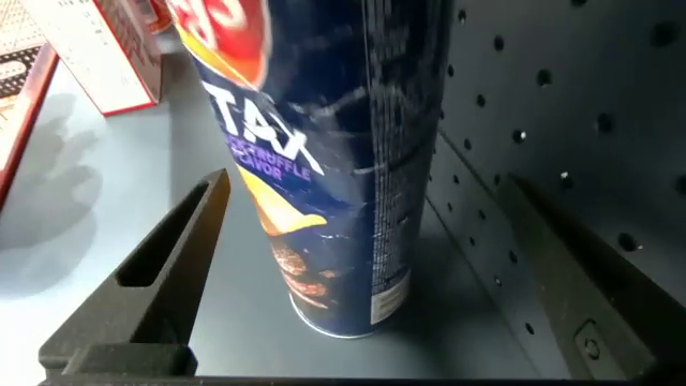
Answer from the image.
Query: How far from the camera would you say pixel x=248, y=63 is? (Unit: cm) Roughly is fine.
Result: 7
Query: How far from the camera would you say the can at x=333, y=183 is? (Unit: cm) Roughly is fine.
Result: 10
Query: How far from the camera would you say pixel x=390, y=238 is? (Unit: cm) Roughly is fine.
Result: 12
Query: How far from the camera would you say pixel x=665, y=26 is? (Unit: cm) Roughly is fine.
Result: 8
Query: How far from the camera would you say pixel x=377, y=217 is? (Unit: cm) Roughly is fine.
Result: 11
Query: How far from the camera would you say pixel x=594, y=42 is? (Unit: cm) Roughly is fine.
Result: 10
